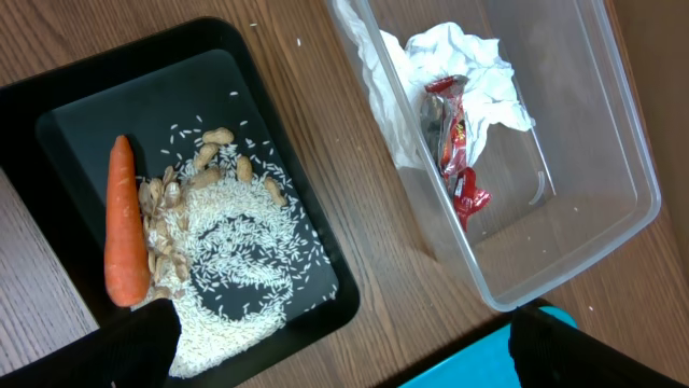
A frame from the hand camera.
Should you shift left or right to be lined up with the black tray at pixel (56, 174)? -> left
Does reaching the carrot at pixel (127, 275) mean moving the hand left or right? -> left
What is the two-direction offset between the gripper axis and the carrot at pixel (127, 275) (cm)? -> left: 16.9 centimetres and down: 10.1 centimetres
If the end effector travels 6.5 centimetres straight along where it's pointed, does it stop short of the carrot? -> yes
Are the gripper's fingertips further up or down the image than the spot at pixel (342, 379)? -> up
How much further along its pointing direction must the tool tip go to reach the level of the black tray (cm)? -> roughly 18.2 centimetres
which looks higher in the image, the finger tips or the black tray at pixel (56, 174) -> the black tray at pixel (56, 174)
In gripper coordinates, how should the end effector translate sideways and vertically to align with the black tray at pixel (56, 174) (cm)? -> left: 23.0 centimetres and down: 3.3 centimetres
